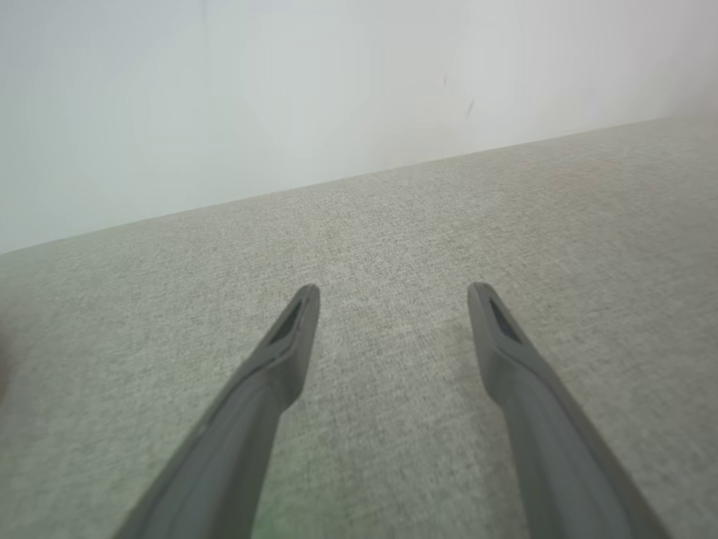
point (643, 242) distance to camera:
13.8 centimetres
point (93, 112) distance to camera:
36.7 centimetres
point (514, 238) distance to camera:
15.4 centimetres
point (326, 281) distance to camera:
14.8 centimetres
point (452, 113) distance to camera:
44.1 centimetres
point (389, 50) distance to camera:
39.3 centimetres
